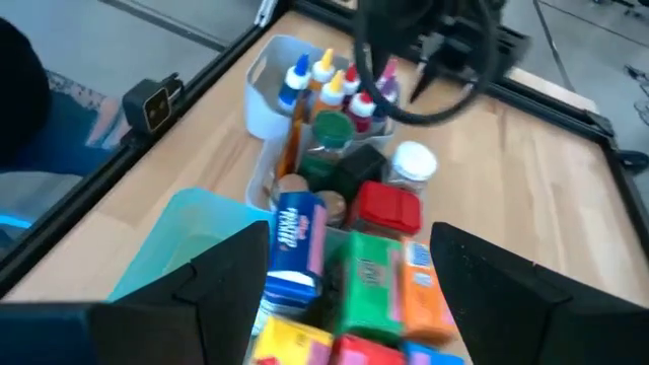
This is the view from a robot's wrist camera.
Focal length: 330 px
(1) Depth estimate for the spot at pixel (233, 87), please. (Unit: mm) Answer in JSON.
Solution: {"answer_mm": 496}
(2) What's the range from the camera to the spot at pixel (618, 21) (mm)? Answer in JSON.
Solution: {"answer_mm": 4298}
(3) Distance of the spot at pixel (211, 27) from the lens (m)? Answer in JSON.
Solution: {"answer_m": 2.000}
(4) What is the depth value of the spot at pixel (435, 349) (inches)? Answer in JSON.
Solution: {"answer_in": 8.7}
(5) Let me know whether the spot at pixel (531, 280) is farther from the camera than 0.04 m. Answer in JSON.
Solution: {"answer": true}
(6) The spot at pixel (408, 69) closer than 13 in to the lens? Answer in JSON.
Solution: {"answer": false}
